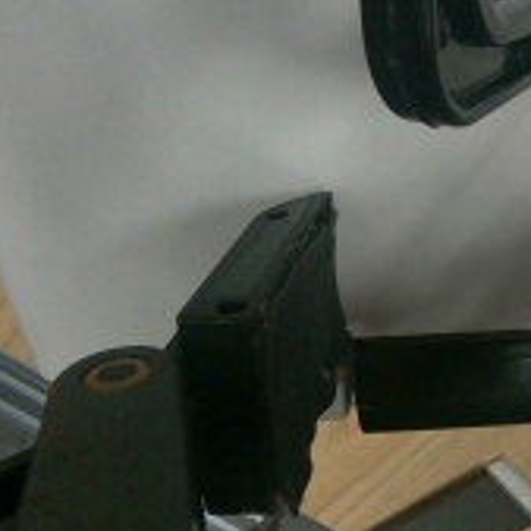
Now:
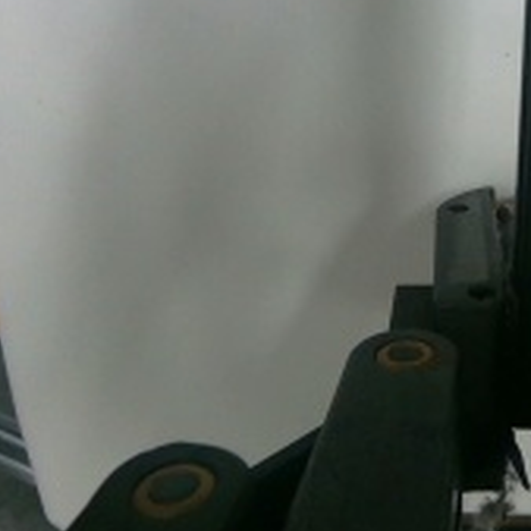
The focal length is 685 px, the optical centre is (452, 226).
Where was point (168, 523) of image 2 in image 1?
on the gripper
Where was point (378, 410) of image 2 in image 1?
on the gripper
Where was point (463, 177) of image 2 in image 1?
out of view
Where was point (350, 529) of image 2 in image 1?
on the gripper
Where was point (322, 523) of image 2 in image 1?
on the gripper
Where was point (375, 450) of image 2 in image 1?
on the gripper
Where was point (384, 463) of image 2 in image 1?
on the gripper
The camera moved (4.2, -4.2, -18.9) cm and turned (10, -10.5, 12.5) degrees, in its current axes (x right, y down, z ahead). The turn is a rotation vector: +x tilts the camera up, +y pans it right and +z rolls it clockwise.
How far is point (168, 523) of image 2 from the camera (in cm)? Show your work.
In image 1: it moves with the camera, so can't triangulate
Depth by eye ≈ 5.5 cm
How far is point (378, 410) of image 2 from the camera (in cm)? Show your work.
In image 1: it moves with the camera, so can't triangulate
Depth by eye ≈ 6.8 cm
